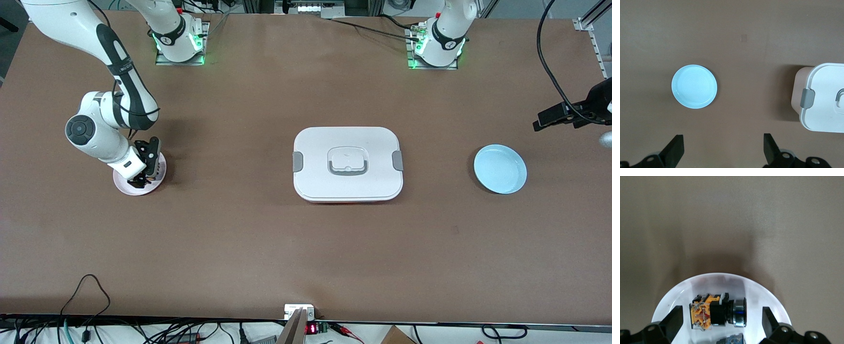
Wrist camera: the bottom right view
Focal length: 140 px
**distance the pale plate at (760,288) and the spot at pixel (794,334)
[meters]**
Somewhere around 0.07 meters.

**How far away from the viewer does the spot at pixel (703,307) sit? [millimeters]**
Roughly 158 millimeters.

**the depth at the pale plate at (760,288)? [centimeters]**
Roughly 16 centimeters.

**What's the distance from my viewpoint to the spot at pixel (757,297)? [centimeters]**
Close to 17 centimeters.

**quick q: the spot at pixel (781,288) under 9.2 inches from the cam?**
yes

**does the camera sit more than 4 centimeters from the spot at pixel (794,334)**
yes

